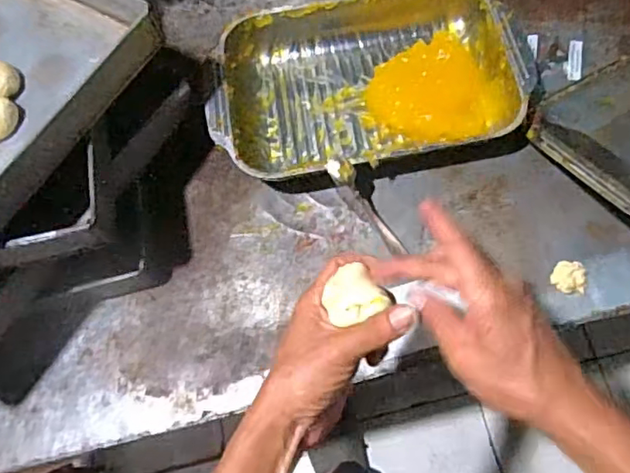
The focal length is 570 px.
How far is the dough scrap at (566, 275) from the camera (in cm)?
70.1
